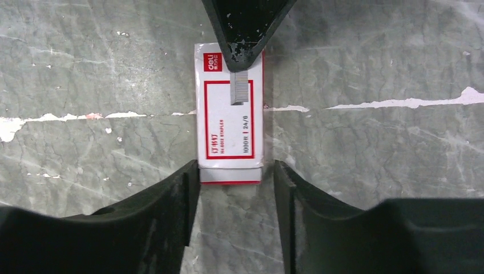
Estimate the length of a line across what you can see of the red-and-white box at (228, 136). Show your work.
Real size ≈ 6.4 cm
Edge pixels: (228, 70), (229, 183)
Size in pixels = √((229 − 228)² + (183 − 70)²) = 113 px
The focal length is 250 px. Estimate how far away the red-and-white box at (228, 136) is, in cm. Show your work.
Depth = focal length × real size ÷ size in pixels = 250 × 6.4 ÷ 113 = 14.2 cm
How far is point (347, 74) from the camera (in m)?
0.15
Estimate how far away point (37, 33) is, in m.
0.15
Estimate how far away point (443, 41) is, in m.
0.15
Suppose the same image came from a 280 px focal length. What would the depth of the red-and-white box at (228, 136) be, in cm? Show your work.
Depth = focal length × real size ÷ size in pixels = 280 × 6.4 ÷ 113 = 15.9 cm
